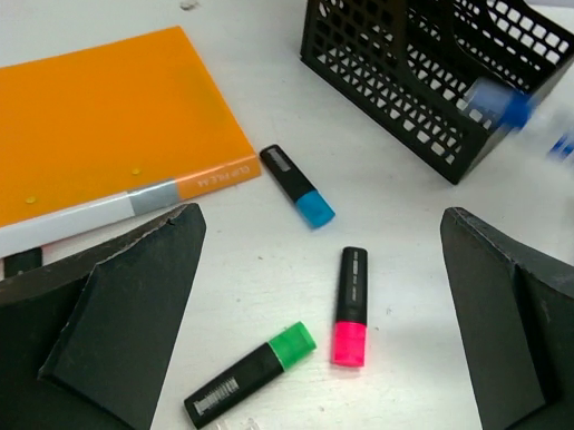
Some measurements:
If the photo is trimmed a little at a time from the bottom, which of the orange folder or the green highlighter seen at (251, 374) gets cut off first?
(A) the orange folder (B) the green highlighter
Answer: (B)
If the blue highlighter seen at (298, 186) and the orange folder got mixed up and traded places, where would the orange folder sit relative to the blue highlighter seen at (298, 186) afterward, left or right?
(A) right (B) left
Answer: (A)
If only the orange folder can be moved, which way, left or right, should it go in the camera image to line up with the gripper?
(A) right (B) left
Answer: (A)
Which direction, left or right, must x grow across the image so that the pink highlighter seen at (349, 305) gets a smaller x than the green highlighter seen at (251, 374)?
(A) left (B) right
Answer: (A)
